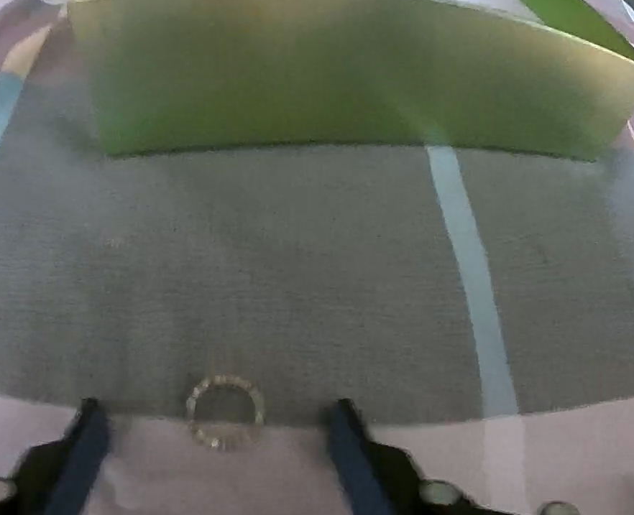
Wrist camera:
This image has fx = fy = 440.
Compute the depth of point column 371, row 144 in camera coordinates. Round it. 7 in
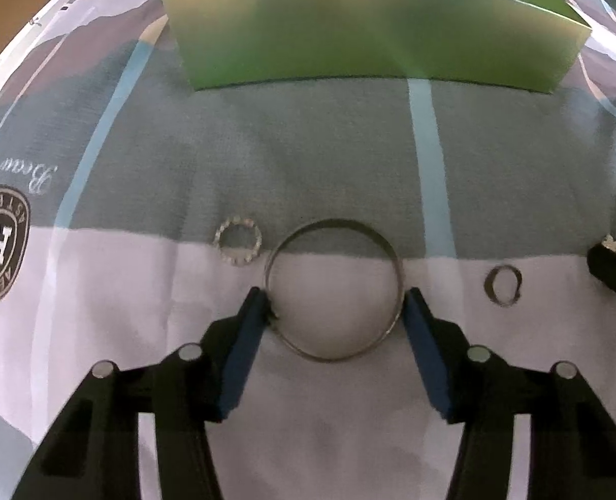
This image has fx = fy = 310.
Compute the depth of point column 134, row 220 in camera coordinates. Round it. 6 in
